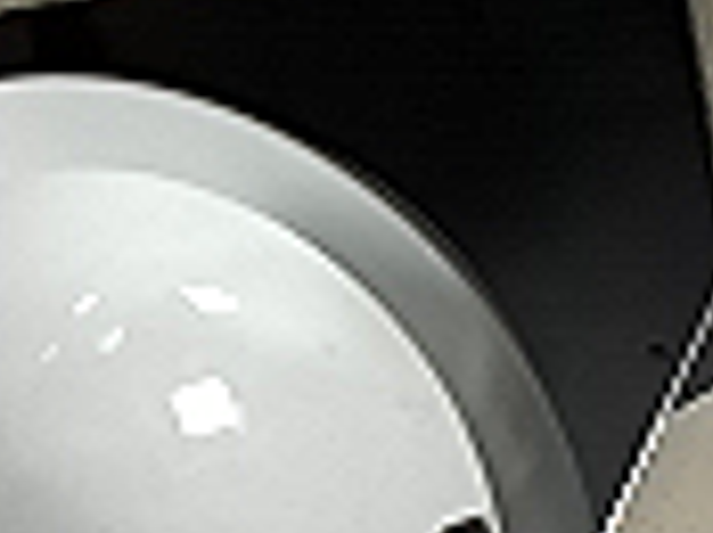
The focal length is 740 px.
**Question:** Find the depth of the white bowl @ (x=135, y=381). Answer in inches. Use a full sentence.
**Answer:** The estimated depth of the white bowl @ (x=135, y=381) from the camera is 6.8 in.

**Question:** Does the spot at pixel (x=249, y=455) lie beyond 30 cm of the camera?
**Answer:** No

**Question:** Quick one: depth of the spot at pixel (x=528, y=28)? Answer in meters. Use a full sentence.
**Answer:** In camera coordinates, the spot at pixel (x=528, y=28) has a depth of 0.389 m.

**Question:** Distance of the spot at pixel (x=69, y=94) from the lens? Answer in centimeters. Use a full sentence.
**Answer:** In this image, the depth of the spot at pixel (x=69, y=94) is roughly 15.7 cm.

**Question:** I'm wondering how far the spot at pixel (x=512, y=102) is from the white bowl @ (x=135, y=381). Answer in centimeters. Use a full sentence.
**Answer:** Measured in 3D, the distance from the white bowl @ (x=135, y=381) to the spot at pixel (x=512, y=102) is 28.3 cm.

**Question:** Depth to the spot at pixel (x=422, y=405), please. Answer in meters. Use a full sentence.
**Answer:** Along the camera's viewing axis, the spot at pixel (x=422, y=405) is 0.162 m out.

